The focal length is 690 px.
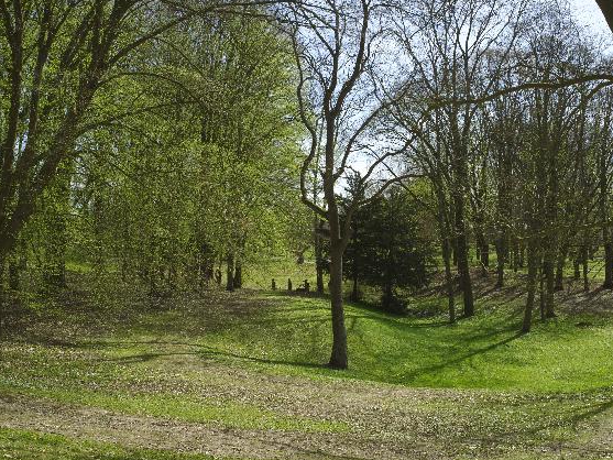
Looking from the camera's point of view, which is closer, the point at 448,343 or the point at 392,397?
the point at 392,397

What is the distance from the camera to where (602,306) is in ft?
123

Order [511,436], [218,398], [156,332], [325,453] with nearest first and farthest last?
[325,453] < [511,436] < [218,398] < [156,332]

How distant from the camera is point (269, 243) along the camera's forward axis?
3509 cm

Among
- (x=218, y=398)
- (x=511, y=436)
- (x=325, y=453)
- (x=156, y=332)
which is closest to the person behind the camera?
(x=325, y=453)

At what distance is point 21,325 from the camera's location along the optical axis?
84.4 feet

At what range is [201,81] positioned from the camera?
1922cm

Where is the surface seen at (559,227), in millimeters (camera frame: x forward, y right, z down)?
(8734, 3246, -35)

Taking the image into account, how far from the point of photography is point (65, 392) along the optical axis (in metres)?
15.6

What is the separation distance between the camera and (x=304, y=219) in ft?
128

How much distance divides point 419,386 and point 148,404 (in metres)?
11.0

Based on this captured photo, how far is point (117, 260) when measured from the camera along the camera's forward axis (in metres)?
22.4

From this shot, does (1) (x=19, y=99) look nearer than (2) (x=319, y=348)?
Yes

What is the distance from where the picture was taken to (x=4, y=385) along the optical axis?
1526cm

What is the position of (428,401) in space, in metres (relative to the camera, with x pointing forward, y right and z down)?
(19.29, 3.43, 4.80)

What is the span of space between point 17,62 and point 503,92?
535 inches

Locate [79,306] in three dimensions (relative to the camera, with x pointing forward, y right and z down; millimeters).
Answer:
(29898, -9700, 3272)

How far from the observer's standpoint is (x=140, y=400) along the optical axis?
16.1m

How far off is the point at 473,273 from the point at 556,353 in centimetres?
2138

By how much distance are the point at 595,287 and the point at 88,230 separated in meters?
32.9

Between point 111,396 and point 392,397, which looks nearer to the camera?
point 111,396

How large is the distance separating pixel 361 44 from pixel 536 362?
1463 cm

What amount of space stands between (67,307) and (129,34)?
42.3 feet
